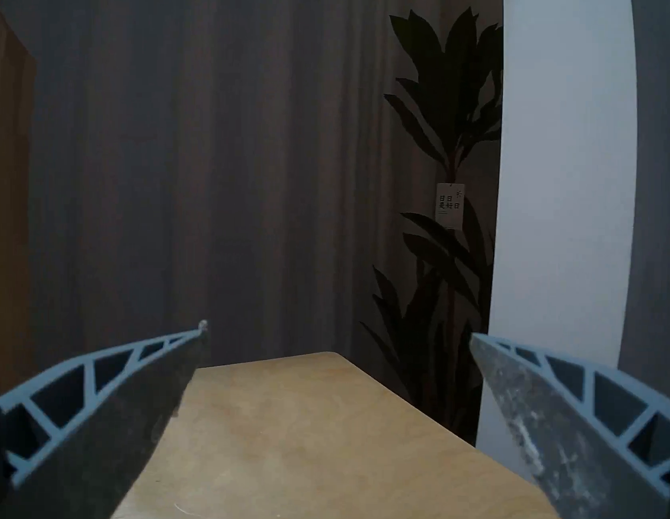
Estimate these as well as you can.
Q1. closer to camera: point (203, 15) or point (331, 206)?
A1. Point (203, 15).

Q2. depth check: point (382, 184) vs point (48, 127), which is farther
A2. Point (382, 184).

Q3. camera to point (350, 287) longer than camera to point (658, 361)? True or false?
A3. True.

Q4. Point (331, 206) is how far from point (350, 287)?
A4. 27 cm.

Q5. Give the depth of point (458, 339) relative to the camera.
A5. 115 cm.

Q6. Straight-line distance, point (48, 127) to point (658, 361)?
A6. 130 cm.

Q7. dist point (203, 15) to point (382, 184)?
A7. 72 cm.

